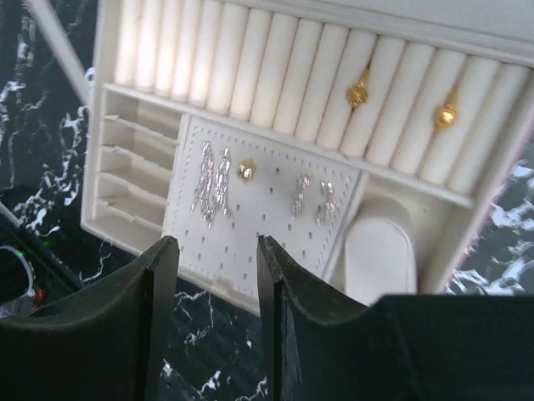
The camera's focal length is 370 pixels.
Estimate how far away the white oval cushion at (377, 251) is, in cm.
17.2
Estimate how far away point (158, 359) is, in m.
0.109
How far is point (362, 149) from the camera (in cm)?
19.0
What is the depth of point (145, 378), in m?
0.093
